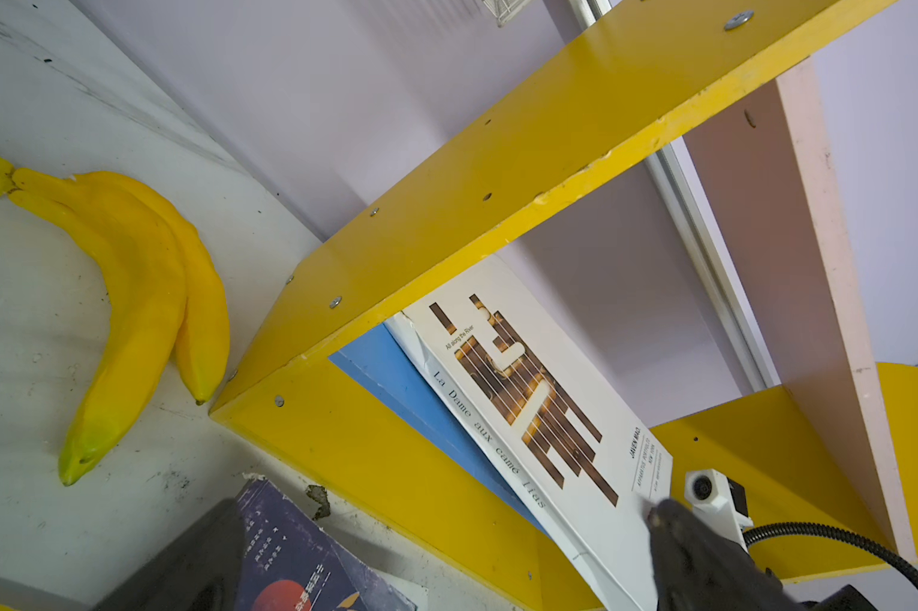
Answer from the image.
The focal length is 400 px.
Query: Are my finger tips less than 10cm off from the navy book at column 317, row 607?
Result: No.
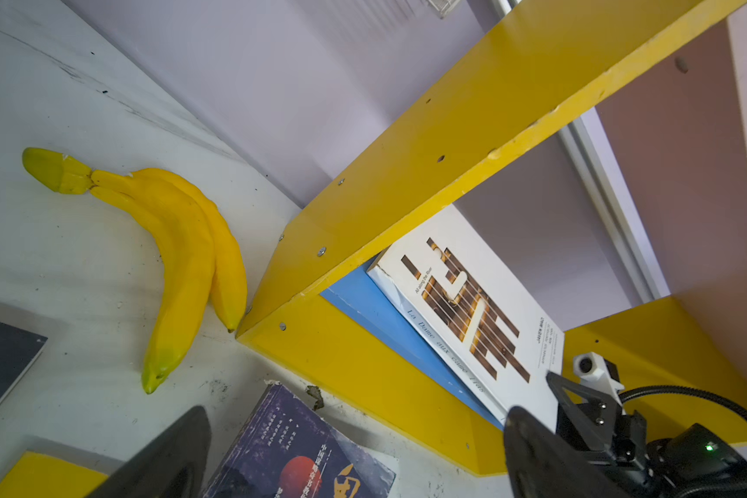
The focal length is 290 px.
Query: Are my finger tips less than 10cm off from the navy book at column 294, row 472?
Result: No.
